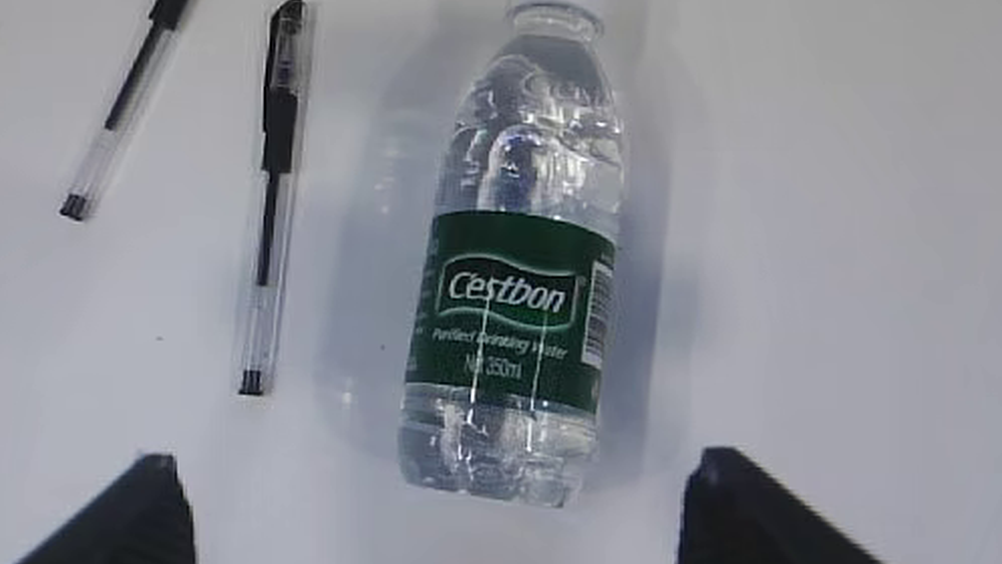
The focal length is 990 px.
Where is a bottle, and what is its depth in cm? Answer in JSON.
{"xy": [518, 283], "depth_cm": 28.6}
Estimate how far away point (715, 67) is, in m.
0.35
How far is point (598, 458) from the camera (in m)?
0.33
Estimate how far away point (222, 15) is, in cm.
38.6
